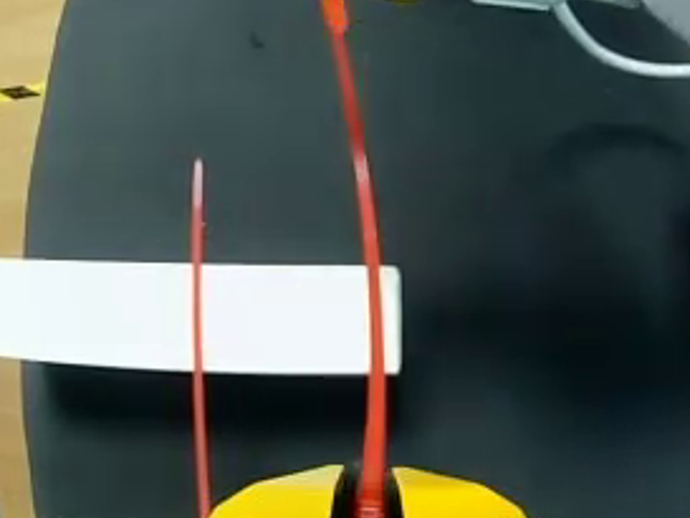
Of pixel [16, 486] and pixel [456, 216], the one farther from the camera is pixel [16, 486].
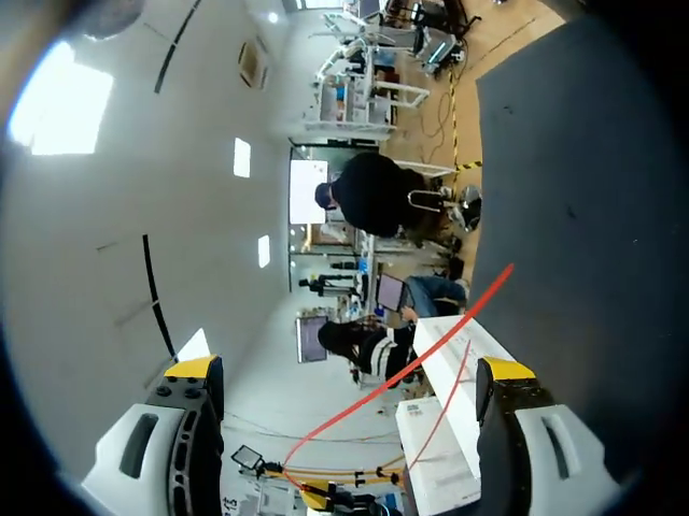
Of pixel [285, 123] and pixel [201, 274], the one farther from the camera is pixel [285, 123].
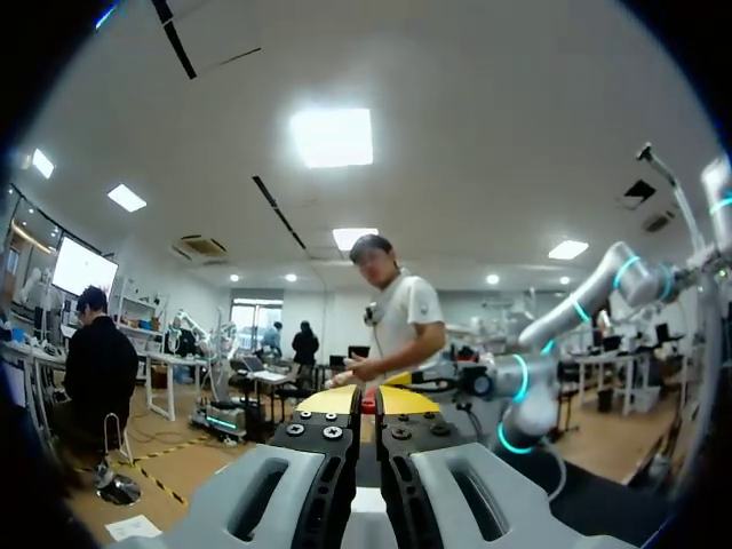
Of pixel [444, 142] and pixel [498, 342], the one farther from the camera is pixel [498, 342].
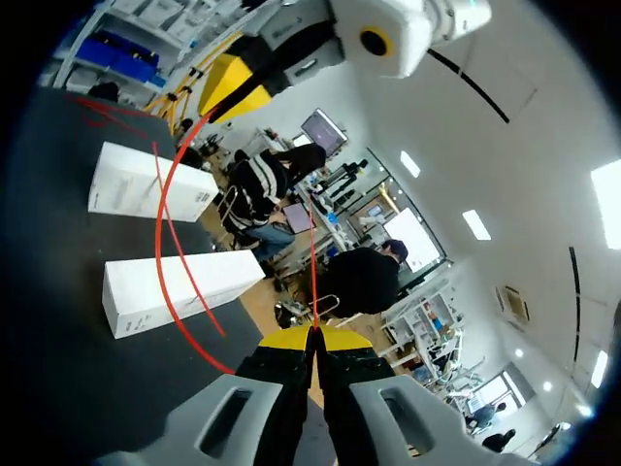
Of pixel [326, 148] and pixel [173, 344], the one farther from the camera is pixel [326, 148].
